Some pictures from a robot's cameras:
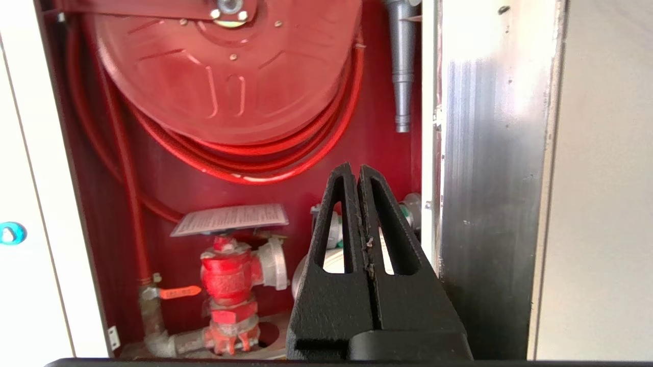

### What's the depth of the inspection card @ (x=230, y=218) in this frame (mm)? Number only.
592

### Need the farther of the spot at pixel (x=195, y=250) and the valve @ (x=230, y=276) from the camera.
spot at pixel (x=195, y=250)

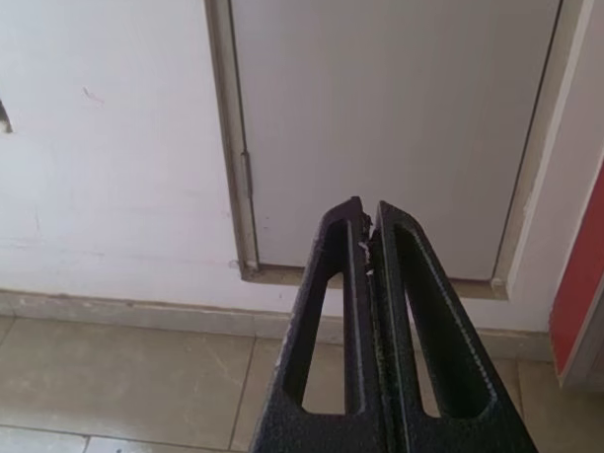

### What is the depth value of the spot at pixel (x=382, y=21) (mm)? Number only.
1008

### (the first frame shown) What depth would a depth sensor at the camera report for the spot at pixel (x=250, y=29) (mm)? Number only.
478

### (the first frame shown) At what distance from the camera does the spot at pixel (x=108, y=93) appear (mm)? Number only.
543

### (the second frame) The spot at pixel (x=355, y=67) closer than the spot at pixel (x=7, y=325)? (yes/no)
Yes

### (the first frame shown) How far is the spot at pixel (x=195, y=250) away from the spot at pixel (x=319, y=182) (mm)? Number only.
299

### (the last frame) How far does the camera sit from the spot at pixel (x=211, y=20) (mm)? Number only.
1014

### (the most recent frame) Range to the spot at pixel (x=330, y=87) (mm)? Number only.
1097

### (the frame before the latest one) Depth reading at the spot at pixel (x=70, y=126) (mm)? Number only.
525

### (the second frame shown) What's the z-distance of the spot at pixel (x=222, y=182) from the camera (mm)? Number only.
1229

